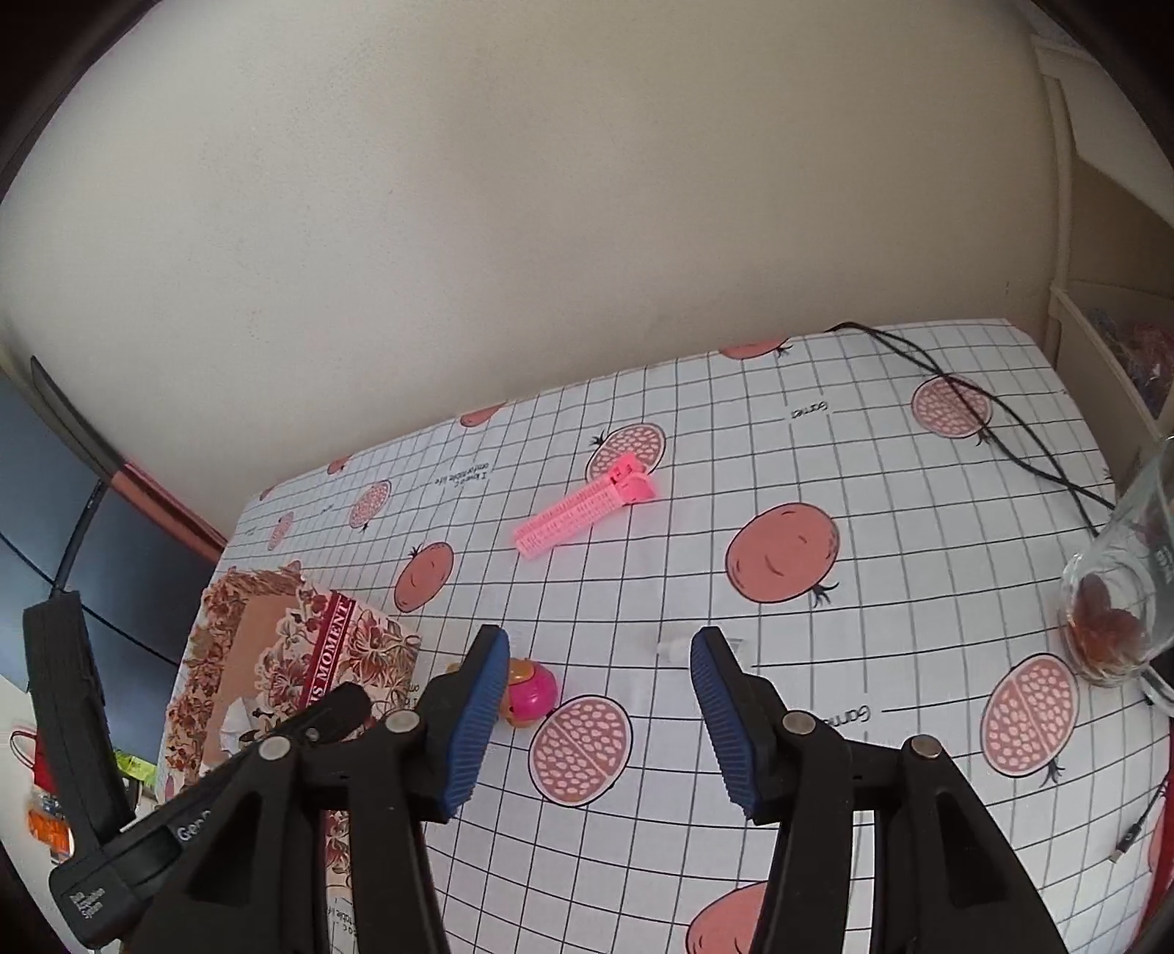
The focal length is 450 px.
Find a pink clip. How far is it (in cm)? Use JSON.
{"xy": [625, 481], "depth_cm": 30.1}
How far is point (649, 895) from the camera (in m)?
0.17
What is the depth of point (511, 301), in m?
0.43
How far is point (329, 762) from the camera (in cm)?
6.8
